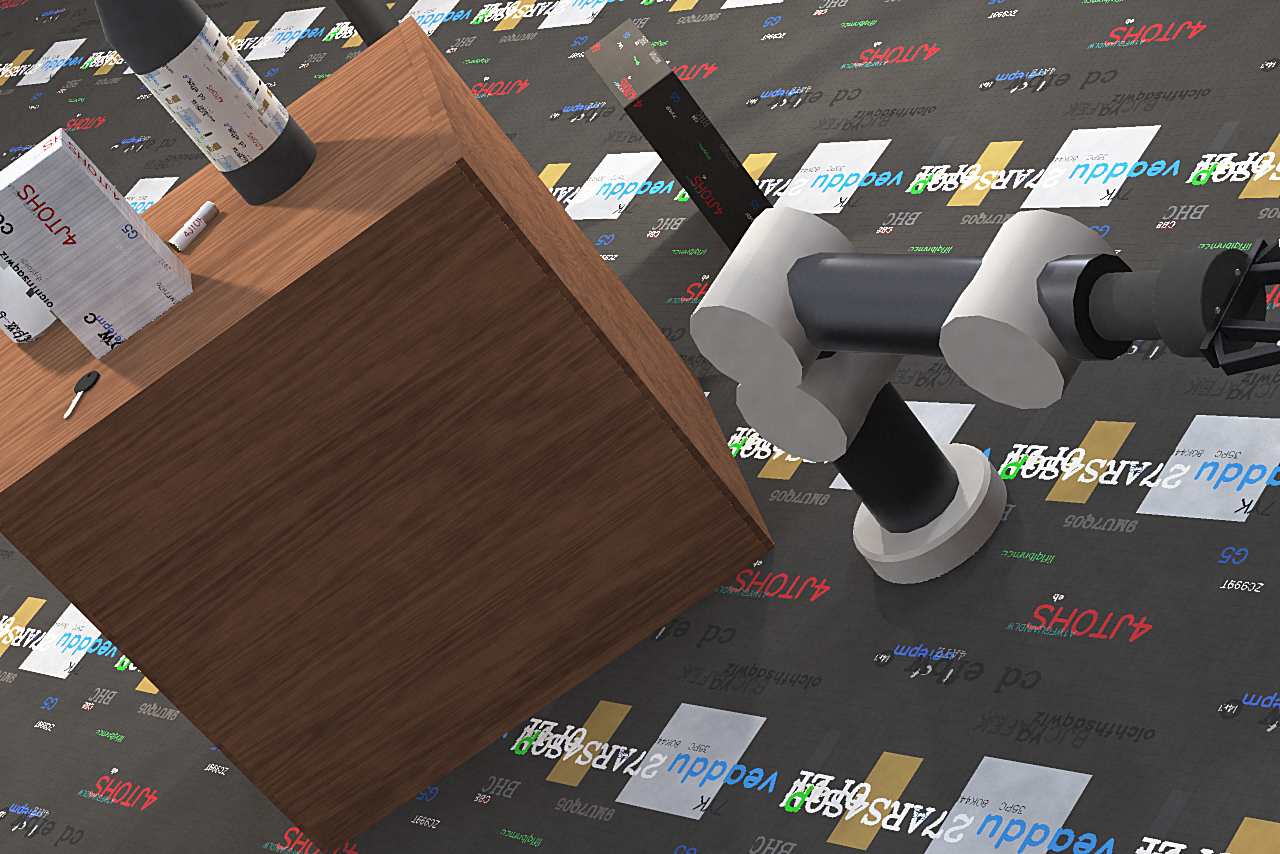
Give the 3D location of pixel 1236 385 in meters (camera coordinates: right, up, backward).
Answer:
(0.471, 0.033, -2.245)

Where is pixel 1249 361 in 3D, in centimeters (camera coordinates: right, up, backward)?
(40.1, 4.3, -187.1)

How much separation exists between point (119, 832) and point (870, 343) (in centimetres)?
102.7

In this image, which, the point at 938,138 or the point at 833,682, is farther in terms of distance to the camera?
the point at 938,138

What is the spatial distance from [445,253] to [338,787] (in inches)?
20.31

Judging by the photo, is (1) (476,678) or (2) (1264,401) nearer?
(2) (1264,401)

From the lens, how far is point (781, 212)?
2.190m

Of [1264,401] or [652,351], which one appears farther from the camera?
[652,351]

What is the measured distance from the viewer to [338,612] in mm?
2395

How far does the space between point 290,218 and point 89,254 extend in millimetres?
165

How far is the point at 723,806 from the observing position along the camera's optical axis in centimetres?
224.2

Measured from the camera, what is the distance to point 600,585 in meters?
2.434

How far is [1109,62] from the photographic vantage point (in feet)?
8.860

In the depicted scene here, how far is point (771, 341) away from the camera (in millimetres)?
2145

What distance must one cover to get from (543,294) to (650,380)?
15.4cm

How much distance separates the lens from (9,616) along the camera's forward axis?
3.224 metres

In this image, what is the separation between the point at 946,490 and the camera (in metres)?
2.286
